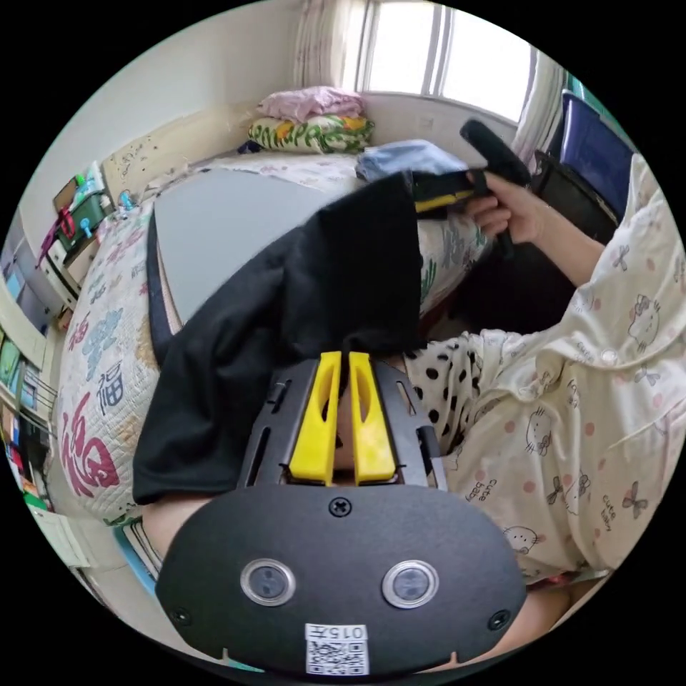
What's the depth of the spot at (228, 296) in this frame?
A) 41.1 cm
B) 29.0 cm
B)
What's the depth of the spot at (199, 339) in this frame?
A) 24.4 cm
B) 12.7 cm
A)
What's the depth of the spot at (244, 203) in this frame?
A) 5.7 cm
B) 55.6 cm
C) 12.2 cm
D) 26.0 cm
B)
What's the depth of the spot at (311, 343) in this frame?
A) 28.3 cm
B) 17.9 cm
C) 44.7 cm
A)
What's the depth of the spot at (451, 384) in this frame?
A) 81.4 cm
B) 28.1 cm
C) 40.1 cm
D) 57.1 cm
B)
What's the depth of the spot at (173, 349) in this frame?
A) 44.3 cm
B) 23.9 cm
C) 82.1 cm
B)
